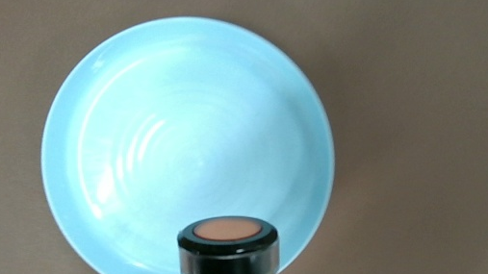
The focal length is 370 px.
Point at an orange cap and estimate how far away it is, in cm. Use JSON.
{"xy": [229, 232], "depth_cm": 13.0}
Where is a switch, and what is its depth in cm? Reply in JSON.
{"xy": [229, 253], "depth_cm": 11.5}
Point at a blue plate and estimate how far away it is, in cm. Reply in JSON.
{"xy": [188, 131], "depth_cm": 24.8}
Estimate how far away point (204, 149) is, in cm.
25.2
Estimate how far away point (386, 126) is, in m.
0.270
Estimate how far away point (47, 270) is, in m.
0.261
